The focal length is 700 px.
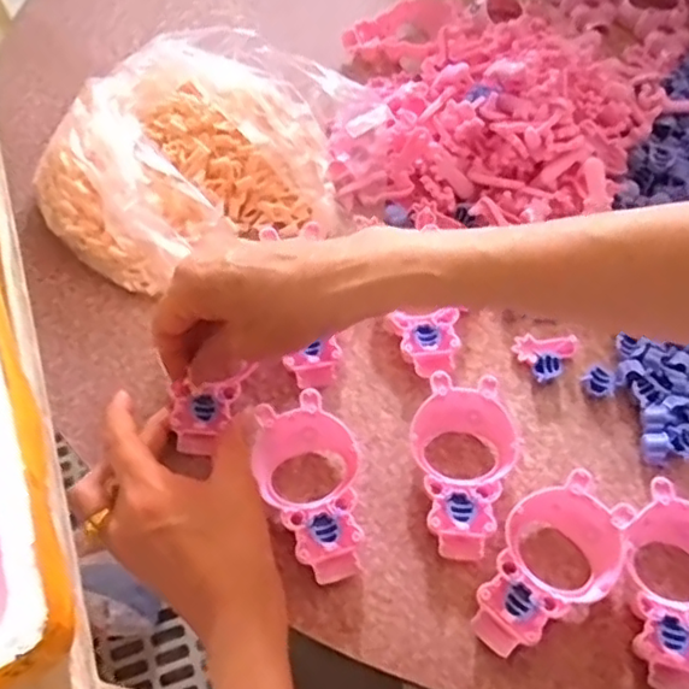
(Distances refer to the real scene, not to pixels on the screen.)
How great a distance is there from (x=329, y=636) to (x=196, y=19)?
0.536 meters

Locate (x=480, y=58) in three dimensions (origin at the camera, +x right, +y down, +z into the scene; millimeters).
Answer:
(106, -224, 550)

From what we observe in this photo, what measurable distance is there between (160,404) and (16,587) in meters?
0.184

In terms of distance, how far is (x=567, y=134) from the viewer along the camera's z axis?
0.483 metres

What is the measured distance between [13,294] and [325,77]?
24.7 cm

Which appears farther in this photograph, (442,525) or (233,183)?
(233,183)

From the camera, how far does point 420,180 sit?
0.507 m

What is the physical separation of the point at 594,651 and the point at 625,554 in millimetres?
53

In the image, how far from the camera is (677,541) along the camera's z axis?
39.5 centimetres

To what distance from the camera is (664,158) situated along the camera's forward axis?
0.495m

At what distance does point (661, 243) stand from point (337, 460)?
0.704ft

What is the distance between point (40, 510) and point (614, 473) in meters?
0.315

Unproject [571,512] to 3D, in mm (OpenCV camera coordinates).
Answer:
(127, 94, 394)

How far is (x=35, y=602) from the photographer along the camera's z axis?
0.837ft

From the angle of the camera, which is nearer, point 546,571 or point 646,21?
point 546,571

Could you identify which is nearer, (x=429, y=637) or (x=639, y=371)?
(x=429, y=637)

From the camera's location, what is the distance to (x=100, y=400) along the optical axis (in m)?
0.437

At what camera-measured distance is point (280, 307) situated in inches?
13.46

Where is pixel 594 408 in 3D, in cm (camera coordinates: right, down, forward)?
(15.7, 4.0, 44.0)

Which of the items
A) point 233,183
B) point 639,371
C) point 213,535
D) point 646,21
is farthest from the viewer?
point 646,21

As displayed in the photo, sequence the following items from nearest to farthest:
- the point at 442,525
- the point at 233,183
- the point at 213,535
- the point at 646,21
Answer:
the point at 213,535, the point at 442,525, the point at 233,183, the point at 646,21

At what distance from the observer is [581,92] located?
501mm

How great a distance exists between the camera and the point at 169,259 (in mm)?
461
